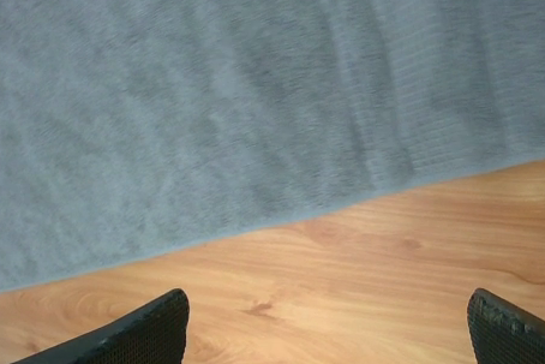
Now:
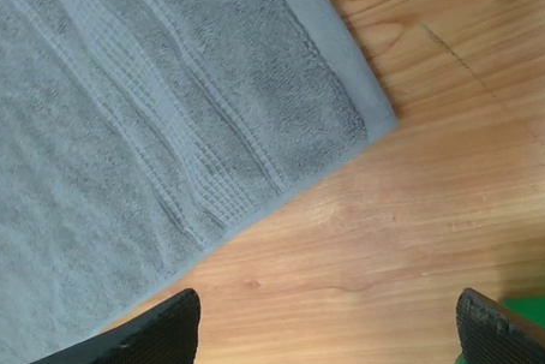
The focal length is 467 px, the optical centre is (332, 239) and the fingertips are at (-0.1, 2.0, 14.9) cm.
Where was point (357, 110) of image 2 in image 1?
out of view
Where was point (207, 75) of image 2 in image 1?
out of view
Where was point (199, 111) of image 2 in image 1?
[460, 33]
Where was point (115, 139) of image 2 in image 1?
[324, 37]
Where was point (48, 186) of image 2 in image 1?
[211, 68]
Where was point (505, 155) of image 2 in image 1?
out of view
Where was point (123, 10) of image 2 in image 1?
out of view
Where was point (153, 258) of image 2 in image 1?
[306, 183]
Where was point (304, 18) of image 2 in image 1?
out of view
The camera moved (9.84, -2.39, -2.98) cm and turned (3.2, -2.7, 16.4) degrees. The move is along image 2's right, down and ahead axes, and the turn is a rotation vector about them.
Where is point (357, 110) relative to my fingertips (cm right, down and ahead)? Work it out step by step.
Same point in image 1: out of view, so can't triangulate
Depth by eye ~ 19.9 cm
Right of the camera = (x - centre x) * depth / focal length = (357 - 332) * 19.9 / 467 = 1.1 cm
Down from the camera = (y - centre y) * depth / focal length = (110 - 239) * 19.9 / 467 = -5.5 cm
From the fingertips = (right, down, depth) - fingertips = (1.1, -5.5, 19.9) - (-0.1, 2.0, 14.9) = (1.2, -7.5, 5.0) cm
Would closing now pinch that exact spot? no
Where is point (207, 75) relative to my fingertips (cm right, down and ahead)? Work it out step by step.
Same point in image 1: out of view, so can't triangulate
Depth by eye ~ 21.6 cm
Right of the camera = (x - centre x) * depth / focal length = (207 - 332) * 21.6 / 467 = -5.8 cm
Down from the camera = (y - centre y) * depth / focal length = (75 - 239) * 21.6 / 467 = -7.6 cm
From the fingertips = (right, down, depth) - fingertips = (-5.8, -7.6, 21.6) - (-0.1, 2.0, 14.9) = (-5.7, -9.6, 6.7) cm
Would closing now pinch that exact spot? no
